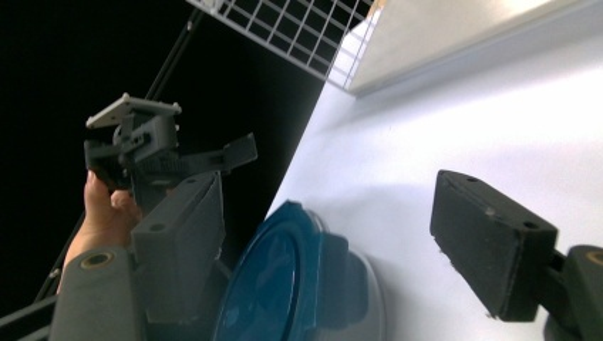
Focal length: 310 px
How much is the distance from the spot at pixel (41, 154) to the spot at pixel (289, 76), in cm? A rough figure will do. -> roughly 94 cm
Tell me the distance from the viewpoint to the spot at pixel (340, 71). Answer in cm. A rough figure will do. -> roughly 45 cm
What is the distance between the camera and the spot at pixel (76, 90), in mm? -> roughly 1090 mm
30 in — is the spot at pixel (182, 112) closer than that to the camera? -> no
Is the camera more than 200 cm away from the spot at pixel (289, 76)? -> no
